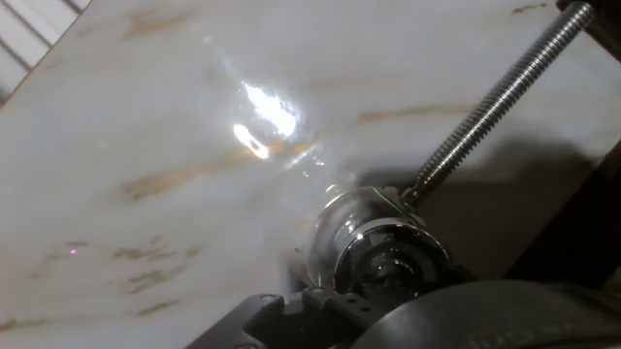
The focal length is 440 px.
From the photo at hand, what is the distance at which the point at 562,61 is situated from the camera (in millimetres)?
269

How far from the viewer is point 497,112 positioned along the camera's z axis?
25.8cm

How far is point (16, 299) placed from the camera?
27.5 cm

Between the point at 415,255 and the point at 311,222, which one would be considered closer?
the point at 415,255

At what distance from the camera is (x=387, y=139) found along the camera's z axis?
0.888ft

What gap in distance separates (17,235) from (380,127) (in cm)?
23.4

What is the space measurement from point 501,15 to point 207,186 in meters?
0.207

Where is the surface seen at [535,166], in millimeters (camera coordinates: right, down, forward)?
(135, -6, 273)

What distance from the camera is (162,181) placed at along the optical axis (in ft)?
0.891

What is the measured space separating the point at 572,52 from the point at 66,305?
1.150 feet

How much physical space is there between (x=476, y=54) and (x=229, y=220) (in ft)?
0.599

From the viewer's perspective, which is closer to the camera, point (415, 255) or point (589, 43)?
point (415, 255)

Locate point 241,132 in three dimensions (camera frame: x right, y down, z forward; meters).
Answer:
(-0.047, -0.027, 0.270)

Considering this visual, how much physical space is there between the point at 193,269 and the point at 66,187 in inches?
3.63

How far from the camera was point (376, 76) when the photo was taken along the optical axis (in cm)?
26.8

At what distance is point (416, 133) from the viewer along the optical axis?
10.65 inches

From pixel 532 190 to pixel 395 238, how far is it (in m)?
0.124

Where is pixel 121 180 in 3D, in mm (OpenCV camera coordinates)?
(-120, 3, 271)

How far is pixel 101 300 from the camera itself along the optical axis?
10.86 inches

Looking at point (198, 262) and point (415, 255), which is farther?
point (198, 262)

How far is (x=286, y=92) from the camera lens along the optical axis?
0.268 m
